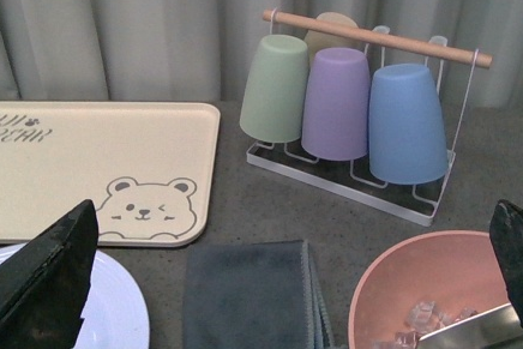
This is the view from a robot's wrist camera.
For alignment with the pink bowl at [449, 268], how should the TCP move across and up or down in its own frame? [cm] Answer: right 15.2; down 22.9
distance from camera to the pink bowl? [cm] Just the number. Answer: 37.5
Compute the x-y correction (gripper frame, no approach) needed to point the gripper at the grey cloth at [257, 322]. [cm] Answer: right 0.1; down 29.2
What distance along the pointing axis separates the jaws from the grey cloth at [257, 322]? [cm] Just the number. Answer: 18.2
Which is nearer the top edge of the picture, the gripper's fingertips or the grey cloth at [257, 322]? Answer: the gripper's fingertips
